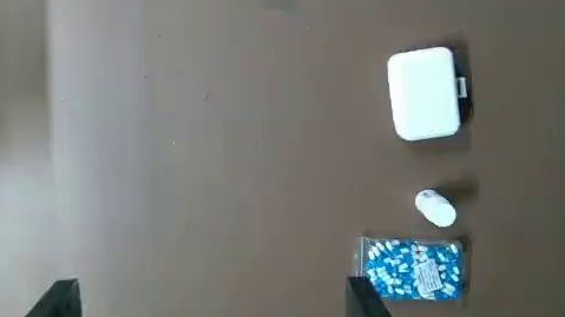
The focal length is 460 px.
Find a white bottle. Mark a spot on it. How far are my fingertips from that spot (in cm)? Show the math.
Where the fingertips would meet: at (217, 282), depth ≈ 15.6 cm
White bottle: at (433, 205), depth ≈ 55.7 cm
Ahead = object depth - fingertip depth = 55.7 - 15.6 = 40.1 cm
Right of the fingertips ≈ 24.3 cm
Down from the fingertips ≈ 4.8 cm
Distance = √(ahead² + right² + down²) = √(40.1² + 24.3² + 4.8²) = 47.1 cm
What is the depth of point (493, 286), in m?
0.602
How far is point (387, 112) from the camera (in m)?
0.583
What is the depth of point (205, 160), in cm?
60.4
